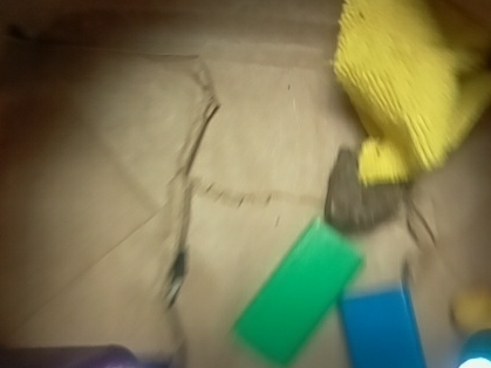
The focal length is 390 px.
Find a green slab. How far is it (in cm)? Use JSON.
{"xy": [305, 286], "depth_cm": 16.9}
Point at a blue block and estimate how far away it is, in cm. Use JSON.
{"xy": [382, 336], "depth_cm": 16.8}
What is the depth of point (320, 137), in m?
0.182
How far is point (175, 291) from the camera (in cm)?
18.0
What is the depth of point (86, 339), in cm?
17.9
